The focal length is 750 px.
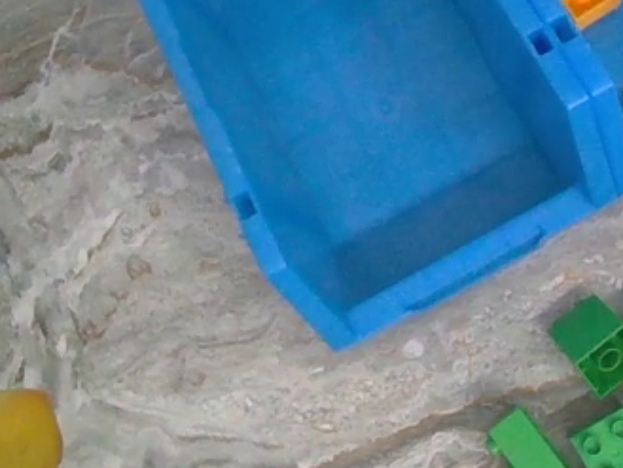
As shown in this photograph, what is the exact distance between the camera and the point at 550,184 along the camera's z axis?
39.0 cm

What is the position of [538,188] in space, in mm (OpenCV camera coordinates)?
(123, -24, 391)

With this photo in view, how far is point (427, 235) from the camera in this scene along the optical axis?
406mm

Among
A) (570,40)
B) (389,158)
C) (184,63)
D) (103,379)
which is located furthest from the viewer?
(103,379)

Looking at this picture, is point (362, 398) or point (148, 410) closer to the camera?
point (362, 398)

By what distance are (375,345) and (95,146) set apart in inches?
8.28

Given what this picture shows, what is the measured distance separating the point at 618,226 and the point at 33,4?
1.289 feet

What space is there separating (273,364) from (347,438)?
56 mm

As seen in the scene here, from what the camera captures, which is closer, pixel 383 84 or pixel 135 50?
pixel 383 84

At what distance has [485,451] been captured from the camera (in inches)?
15.23

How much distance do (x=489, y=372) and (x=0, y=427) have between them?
0.331 meters

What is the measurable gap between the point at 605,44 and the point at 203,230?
0.830 feet

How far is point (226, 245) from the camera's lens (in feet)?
1.443

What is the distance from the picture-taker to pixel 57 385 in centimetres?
45.5

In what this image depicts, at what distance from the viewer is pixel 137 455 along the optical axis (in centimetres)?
43.7

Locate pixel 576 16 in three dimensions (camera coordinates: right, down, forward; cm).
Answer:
(14.6, -12.0, 38.6)

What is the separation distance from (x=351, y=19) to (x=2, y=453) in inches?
14.93

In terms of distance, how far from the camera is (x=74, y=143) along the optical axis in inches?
18.71

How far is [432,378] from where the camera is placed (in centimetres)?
39.9

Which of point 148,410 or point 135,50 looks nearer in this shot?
point 148,410

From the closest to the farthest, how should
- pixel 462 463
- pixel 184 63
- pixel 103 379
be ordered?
pixel 184 63, pixel 462 463, pixel 103 379

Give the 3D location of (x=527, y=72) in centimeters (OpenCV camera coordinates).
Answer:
(9.7, -7.2, 32.2)

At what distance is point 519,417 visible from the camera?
354mm
